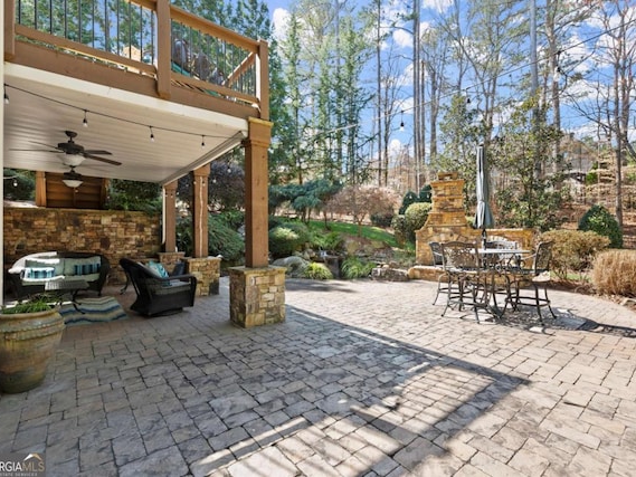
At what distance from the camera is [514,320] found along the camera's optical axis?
4210 millimetres

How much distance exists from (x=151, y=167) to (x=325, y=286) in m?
4.32

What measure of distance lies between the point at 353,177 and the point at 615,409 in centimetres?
1499

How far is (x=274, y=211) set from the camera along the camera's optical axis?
13987 mm

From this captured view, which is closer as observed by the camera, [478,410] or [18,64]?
[478,410]

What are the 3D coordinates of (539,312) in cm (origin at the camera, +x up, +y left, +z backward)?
(-94, -281, -399)

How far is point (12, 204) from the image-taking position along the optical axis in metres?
7.29

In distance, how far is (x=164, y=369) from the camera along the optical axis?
2903 mm

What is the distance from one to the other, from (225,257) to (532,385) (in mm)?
8043

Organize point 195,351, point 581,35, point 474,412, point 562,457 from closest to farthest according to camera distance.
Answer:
point 562,457
point 474,412
point 195,351
point 581,35

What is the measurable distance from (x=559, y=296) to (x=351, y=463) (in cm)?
560

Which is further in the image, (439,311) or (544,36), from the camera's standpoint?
(544,36)

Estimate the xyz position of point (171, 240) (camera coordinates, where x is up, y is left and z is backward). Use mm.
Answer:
(-50, 3380, -7679)

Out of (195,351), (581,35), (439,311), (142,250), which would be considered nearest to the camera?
(195,351)

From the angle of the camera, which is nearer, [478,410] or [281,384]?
[478,410]

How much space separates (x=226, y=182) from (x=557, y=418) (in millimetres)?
10732

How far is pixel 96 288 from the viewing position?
6.01 m

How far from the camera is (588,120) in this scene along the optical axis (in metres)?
11.5

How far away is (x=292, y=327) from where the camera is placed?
408 centimetres

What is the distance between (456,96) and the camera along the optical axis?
1123 cm

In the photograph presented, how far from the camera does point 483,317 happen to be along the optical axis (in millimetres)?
4321

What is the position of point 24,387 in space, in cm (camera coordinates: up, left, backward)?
(-110, 218, -251)

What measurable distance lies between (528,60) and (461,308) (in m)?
13.9
